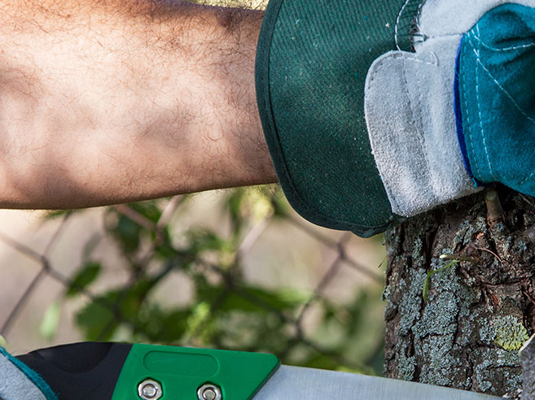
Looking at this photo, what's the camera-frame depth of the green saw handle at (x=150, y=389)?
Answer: 418 mm
